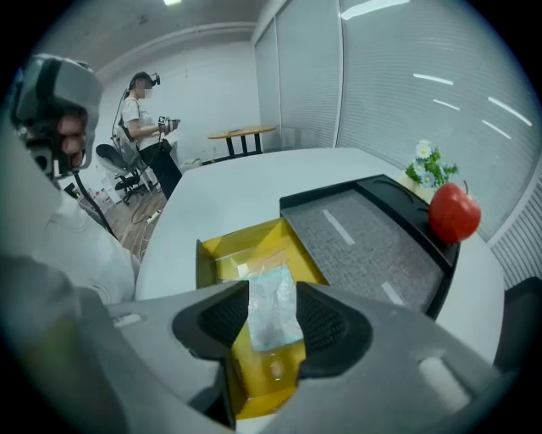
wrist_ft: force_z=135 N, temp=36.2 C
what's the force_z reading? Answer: 135 N
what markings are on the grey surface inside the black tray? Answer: white dashes, like road lines
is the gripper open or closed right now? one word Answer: Open
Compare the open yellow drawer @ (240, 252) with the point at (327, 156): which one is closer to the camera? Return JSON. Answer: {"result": "open yellow drawer @ (240, 252)"}
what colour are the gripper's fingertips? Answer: The gripper's fingertips are black.
